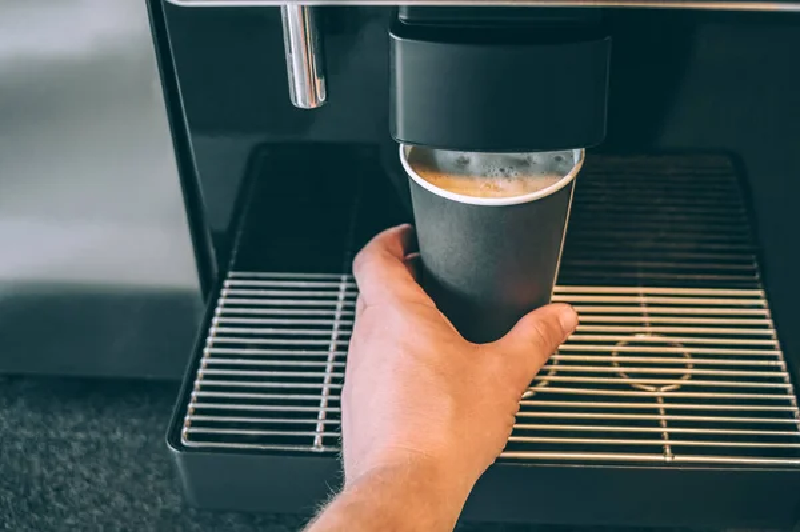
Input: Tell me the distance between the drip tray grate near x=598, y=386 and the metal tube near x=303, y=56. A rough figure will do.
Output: 238 mm.
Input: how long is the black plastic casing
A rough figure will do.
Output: 91 mm.
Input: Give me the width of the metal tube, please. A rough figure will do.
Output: 16 mm.
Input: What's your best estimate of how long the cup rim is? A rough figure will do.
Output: 79 mm.
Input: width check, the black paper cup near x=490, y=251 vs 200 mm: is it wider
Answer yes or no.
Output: No.
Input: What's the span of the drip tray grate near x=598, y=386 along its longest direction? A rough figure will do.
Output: 307 mm.
